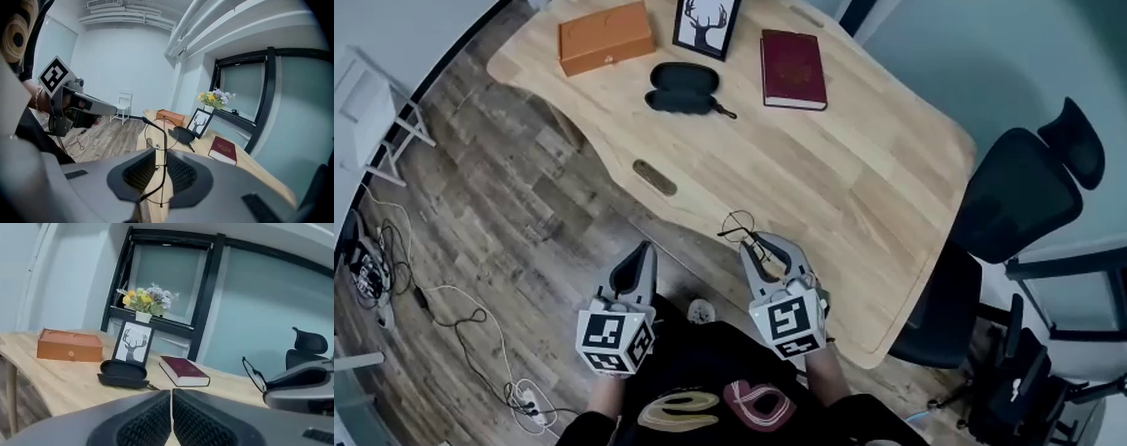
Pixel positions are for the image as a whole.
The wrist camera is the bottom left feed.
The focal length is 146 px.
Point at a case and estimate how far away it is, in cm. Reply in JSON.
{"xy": [122, 373], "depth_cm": 48.2}
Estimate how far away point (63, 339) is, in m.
0.494
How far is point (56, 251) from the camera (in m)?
1.310
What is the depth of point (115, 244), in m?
1.274
